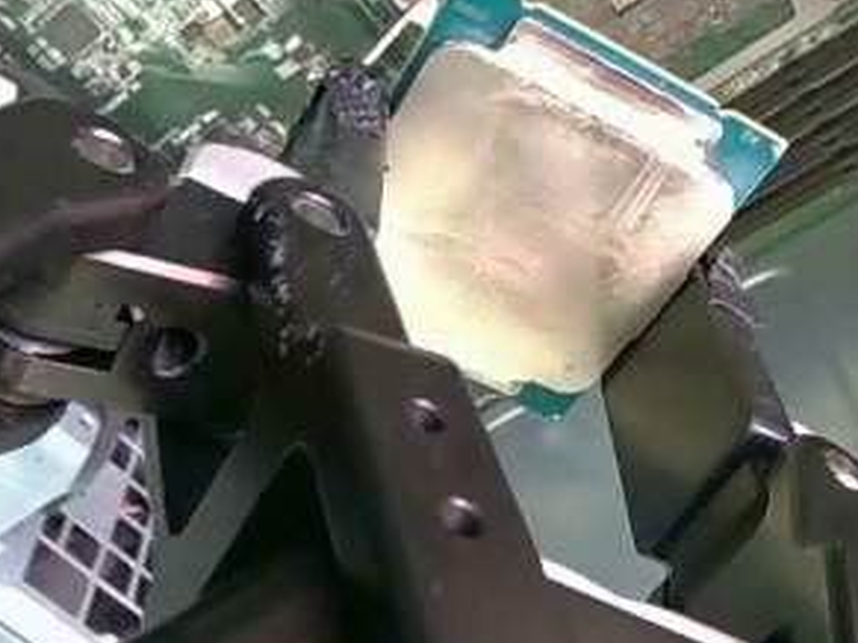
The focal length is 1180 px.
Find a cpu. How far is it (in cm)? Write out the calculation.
Pixel: (567, 219)
Edge pixels: (388, 121), (678, 286)
Size in pixels = √((678 - 388)² + (286 - 121)²) = 334 px
Real size ≈ 4.2 cm
Distance from the camera = focal length × real size / size in pixels = 1180 × 4.2 / 334 = 14.8 cm
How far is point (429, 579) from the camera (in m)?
0.07
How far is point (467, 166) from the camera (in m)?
0.14
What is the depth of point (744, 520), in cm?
11.8
